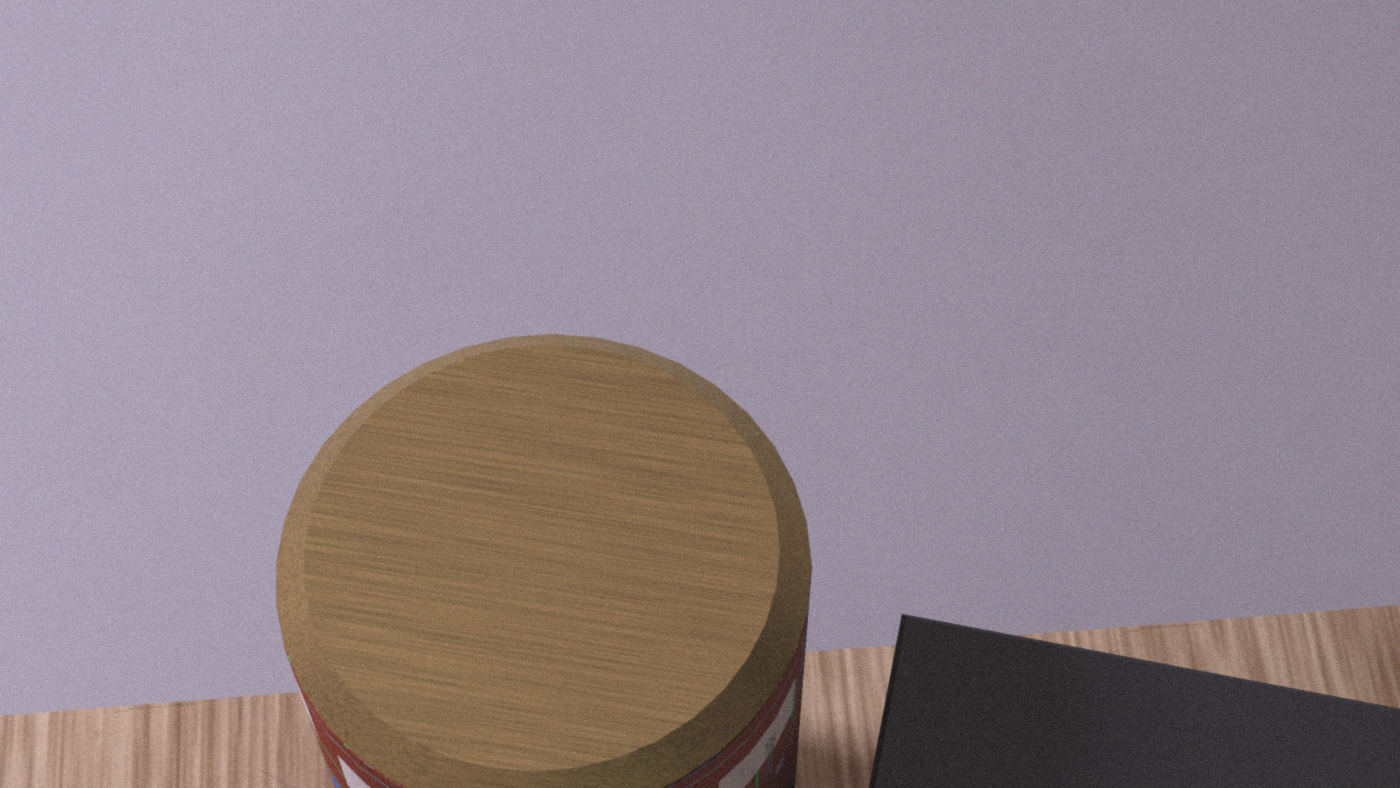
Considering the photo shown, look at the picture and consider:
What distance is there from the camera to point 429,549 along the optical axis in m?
0.304

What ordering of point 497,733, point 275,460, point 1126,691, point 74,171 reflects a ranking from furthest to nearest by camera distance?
point 74,171 → point 275,460 → point 1126,691 → point 497,733

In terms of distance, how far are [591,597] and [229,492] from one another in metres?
0.162

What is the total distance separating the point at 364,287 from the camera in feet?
1.537

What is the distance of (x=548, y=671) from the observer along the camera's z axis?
0.972ft

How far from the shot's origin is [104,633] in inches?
17.05

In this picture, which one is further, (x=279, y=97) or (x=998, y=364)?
(x=279, y=97)

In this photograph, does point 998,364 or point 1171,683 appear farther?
point 998,364

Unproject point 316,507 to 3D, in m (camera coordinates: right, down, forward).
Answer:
(-0.047, 0.014, 0.307)

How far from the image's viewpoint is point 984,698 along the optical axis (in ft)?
1.068

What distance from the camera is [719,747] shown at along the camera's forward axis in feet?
0.968

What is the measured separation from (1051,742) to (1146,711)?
1.3 centimetres

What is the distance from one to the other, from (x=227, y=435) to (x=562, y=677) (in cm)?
17.4

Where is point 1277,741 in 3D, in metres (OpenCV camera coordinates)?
(0.075, 0.045, 0.322)

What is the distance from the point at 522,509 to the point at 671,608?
23 millimetres

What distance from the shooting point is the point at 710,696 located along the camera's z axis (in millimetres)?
294

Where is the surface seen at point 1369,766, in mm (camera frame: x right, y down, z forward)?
(86, 48, 320)

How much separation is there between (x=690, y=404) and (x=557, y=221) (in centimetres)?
16.7

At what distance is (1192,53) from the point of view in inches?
19.50

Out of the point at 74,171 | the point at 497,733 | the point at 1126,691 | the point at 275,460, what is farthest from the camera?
the point at 74,171

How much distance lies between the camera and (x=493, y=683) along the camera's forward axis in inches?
11.63

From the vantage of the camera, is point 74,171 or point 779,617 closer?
point 779,617

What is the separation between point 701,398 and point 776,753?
0.153 feet
